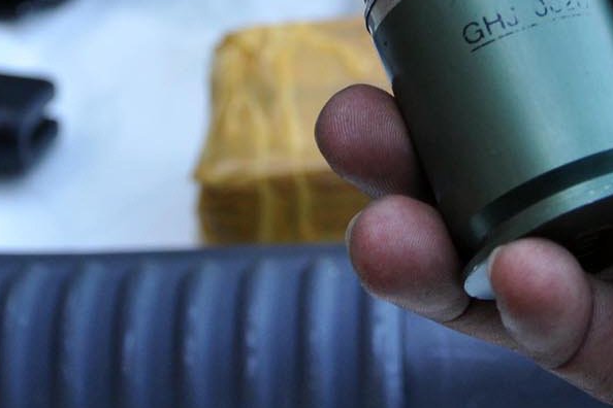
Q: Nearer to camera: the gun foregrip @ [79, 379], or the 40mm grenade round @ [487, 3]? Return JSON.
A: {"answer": "40mm grenade round"}
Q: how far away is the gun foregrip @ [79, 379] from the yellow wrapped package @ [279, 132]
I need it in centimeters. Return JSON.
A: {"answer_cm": 8.5}
